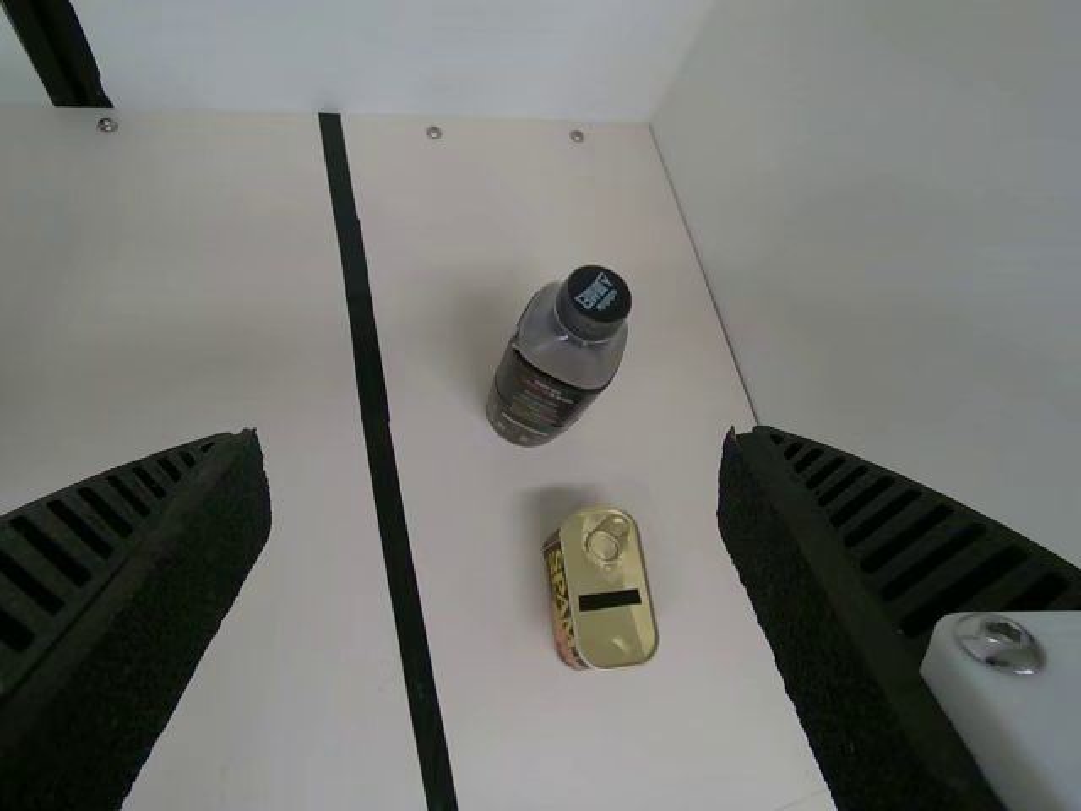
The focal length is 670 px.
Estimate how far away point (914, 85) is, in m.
0.39
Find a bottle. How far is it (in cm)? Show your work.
Location: (564, 350)
Edge pixels: (514, 334), (611, 379)
Apparent size = sqrt((611 - 514)^2 + (379 - 334)^2) = 107 px
True size: about 6.3 cm
Depth = focal length * true size / apparent size = 670 * 6.3 / 107 = 39.4 cm
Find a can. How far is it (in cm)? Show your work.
Location: (602, 607)
Edge pixels: (583, 509), (612, 668)
Apparent size = sqrt((612 - 583)^2 + (668 - 509)^2) = 162 px
True size: about 10.0 cm
Depth = focal length * true size / apparent size = 670 * 10.0 / 162 = 41.4 cm
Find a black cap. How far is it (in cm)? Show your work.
Location: (595, 296)
Edge pixels: (572, 333), (614, 272)
Apparent size = sqrt((614 - 572)^2 + (333 - 272)^2) = 74 px
True size: about 4.3 cm
Depth = focal length * true size / apparent size = 670 * 4.3 / 74 = 38.9 cm
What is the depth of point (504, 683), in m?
0.43
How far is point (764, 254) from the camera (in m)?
0.54
